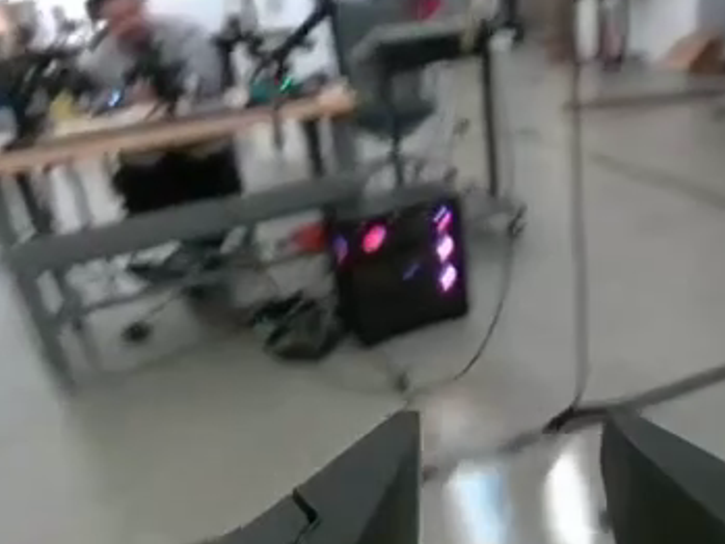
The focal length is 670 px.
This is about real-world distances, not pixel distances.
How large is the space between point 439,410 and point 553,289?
0.860 m

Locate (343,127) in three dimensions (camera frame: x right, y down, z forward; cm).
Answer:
(-6.0, -52.9, 255.1)

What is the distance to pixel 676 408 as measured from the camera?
1765 mm

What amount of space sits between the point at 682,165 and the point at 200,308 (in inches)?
109.16

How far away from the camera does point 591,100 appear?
548.2 centimetres

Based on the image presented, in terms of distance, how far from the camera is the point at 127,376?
8.160ft

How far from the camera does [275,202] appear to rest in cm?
243.2

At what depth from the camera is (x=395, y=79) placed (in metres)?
3.091

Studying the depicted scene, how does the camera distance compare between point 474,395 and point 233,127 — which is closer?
point 474,395

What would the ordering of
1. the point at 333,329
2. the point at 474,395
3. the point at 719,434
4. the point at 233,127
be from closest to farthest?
1. the point at 719,434
2. the point at 474,395
3. the point at 233,127
4. the point at 333,329

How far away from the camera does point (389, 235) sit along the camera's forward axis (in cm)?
232.8

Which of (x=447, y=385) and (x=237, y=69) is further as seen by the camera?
(x=237, y=69)

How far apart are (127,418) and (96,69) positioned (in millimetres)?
1271

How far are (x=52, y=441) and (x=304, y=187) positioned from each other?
1149 millimetres

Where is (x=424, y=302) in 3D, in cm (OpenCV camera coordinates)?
(23.1, 11.1, 243.4)

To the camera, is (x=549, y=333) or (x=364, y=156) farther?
(x=364, y=156)

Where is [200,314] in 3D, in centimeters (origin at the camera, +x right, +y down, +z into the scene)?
(-66.0, 18.2, 288.9)

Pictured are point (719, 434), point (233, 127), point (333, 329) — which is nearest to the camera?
point (719, 434)

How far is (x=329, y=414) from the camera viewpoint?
2.049m

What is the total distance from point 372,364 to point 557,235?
1276 millimetres

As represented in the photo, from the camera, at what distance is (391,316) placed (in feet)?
7.907

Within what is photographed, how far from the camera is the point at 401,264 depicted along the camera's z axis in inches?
93.25

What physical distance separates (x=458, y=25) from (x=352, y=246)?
1.155 metres
